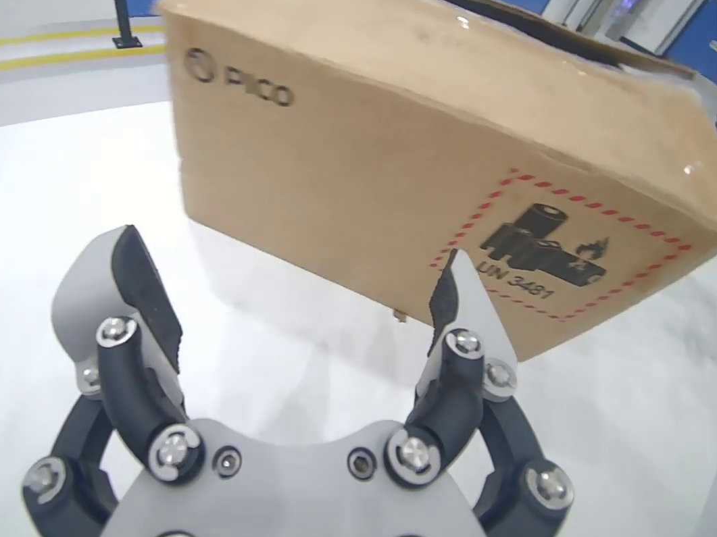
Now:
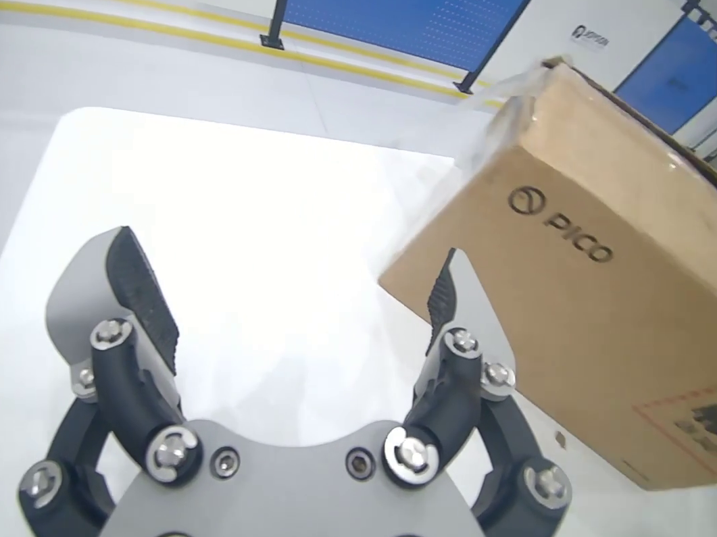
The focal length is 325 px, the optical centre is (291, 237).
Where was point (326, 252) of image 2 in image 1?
[116, 219]
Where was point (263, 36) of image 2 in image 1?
[116, 39]
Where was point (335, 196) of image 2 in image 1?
[128, 161]
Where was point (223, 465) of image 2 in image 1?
on the gripper
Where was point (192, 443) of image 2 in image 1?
on the gripper
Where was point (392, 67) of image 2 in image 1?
hidden
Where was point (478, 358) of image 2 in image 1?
on the gripper
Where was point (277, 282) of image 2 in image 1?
[55, 266]
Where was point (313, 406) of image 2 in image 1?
hidden
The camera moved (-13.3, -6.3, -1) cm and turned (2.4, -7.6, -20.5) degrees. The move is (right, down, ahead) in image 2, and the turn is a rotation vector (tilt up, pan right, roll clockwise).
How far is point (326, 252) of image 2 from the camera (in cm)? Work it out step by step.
In image 1: (116, 219)
Lens distortion: small
With the camera's turn undone = (116, 219) rotated by (-2.4, 7.6, 20.5) degrees = (182, 184)
Parallax in x = 182 - 326 = -144 px
Pixels from centre = 182 - 291 = -109 px
Depth = (focal length * move right - pixels from centre * move ahead) / parallax = (325 * (-13.3) - (-109) * (-1)) / (-144) = (-4322.5 - 109) / (-144) = -4431.5 / (-144) = 30.8 cm
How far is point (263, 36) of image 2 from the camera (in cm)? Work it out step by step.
In image 1: (116, 39)
Lens distortion: too large to triangulate
Depth by eye ~ 187.9 cm
